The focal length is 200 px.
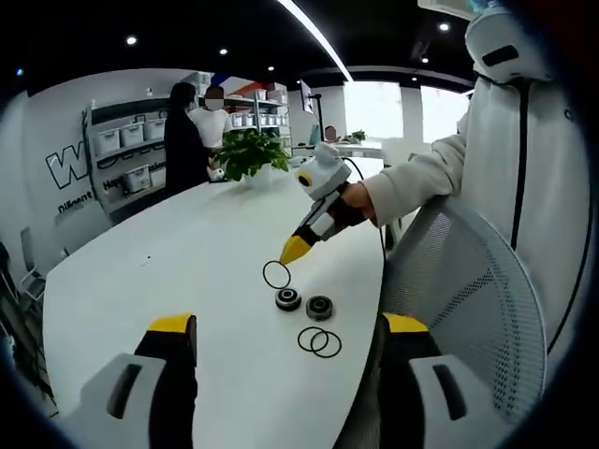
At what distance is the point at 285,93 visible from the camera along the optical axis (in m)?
3.877

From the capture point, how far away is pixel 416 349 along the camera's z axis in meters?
0.066

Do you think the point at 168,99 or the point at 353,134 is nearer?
the point at 168,99

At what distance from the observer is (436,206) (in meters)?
0.298

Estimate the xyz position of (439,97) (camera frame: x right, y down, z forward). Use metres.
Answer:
(3.874, -3.506, 3.355)

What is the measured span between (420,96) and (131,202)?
21.017ft

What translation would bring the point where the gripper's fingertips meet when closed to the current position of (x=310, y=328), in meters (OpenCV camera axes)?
(0.019, 0.092, 0.155)

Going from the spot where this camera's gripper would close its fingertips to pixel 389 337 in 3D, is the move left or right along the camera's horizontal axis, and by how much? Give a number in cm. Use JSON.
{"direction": "right", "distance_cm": 4.4}

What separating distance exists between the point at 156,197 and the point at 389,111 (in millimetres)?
5503

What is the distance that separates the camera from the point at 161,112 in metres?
1.977

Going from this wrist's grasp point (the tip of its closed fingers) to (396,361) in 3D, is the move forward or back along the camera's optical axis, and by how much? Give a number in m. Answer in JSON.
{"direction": "back", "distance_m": 0.053}

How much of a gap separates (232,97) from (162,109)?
116.5 centimetres

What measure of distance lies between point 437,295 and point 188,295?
0.428m

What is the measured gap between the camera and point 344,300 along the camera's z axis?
0.314 meters

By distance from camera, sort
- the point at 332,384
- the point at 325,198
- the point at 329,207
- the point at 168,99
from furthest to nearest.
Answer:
1. the point at 168,99
2. the point at 325,198
3. the point at 329,207
4. the point at 332,384

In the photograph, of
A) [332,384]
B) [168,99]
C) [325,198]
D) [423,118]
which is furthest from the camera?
[423,118]

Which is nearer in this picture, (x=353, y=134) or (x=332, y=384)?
(x=332, y=384)

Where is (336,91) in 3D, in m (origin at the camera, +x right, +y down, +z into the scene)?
(1.170, -3.879, 4.551)

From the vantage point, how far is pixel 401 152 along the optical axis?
14.752 feet

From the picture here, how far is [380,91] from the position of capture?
4.043 m

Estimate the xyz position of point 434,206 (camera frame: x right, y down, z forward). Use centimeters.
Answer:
(26.1, -4.1, 30.3)

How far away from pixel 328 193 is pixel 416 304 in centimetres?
22.1

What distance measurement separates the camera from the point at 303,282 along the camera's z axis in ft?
1.200

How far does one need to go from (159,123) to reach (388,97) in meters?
5.247

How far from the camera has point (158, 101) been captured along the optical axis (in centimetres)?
159.9

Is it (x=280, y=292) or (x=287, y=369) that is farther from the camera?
(x=280, y=292)

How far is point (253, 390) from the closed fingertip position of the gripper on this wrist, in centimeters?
16.8
